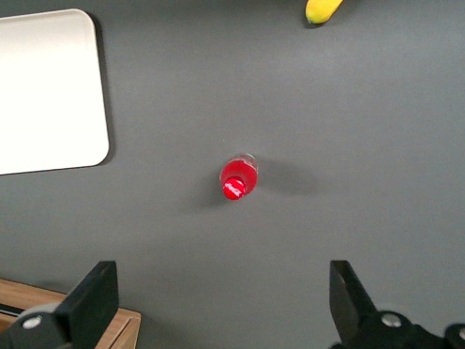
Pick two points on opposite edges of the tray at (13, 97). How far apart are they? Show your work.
True size: about 26.7 cm
Edges: (10, 16), (25, 171)
Size in pixels = sqrt((25 - 10)^2 + (171 - 16)^2) = 156 px
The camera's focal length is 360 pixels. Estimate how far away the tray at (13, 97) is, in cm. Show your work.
Depth = focal length * true size / size in pixels = 360 * 26.7 / 156 = 61.6 cm
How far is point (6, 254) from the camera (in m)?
0.638
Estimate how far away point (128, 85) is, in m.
0.612
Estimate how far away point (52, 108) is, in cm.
61.8
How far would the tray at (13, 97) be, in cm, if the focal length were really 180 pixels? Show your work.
Depth = focal length * true size / size in pixels = 180 * 26.7 / 156 = 30.8 cm
